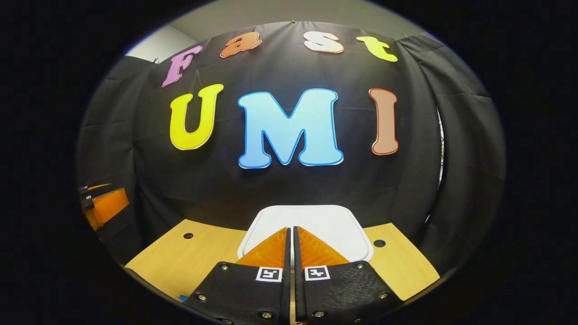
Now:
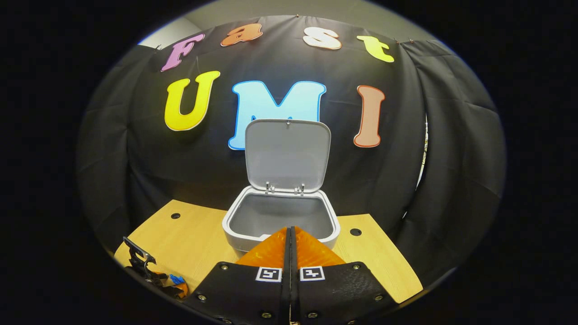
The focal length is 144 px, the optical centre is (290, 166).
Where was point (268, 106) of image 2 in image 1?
[279, 119]
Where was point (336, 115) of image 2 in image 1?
[351, 123]
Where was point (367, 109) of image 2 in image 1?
[381, 114]
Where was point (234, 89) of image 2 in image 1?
[240, 102]
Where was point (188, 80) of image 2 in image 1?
[190, 95]
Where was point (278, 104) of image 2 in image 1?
[288, 115]
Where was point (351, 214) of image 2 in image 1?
[374, 225]
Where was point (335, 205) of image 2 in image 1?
[359, 218]
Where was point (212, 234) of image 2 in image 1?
[228, 254]
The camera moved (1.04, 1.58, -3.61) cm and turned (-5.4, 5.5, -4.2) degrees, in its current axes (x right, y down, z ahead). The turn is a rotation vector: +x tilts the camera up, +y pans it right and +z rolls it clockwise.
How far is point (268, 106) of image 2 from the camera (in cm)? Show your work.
In image 1: (279, 119)
Lens distortion: too large to triangulate
Estimated depth ≈ 45.6 cm
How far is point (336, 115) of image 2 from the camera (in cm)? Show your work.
In image 1: (351, 123)
Lens distortion: too large to triangulate
Estimated depth ≈ 47.9 cm
